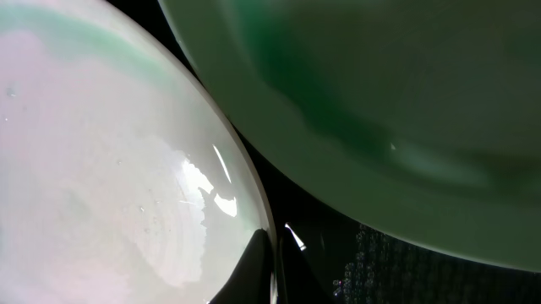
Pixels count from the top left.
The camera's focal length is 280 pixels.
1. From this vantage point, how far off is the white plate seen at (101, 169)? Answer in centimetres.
10.2cm or so.
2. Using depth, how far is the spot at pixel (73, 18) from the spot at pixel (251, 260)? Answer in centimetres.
Straight line: 8.9cm.
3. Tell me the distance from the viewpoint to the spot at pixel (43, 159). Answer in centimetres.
The camera is 10.5cm from the spot at pixel (43, 159).
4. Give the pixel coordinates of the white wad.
I can't see the white wad here.
